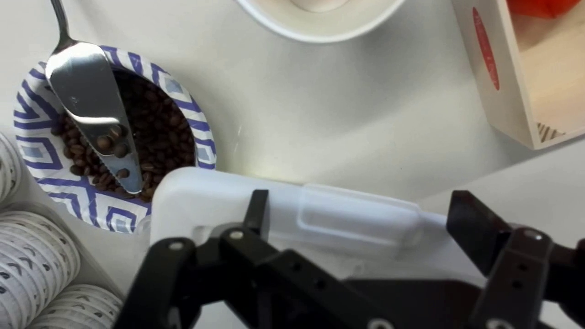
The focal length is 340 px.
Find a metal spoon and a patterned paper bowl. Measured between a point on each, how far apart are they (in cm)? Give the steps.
Metal spoon: at (78, 71), depth ≈ 22.1 cm
Patterned paper bowl: at (112, 213), depth ≈ 27.6 cm
Gap across the image ≈ 10.1 cm
Depth gap = 27.6 - 22.1 = 5.5 cm
Straight-line distance = √(gap across the image² + depth gap²) = √(10.1² + 5.5²) = 11.5 cm
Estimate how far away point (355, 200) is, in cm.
16.7
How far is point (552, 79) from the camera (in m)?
0.24
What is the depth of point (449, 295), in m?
0.09
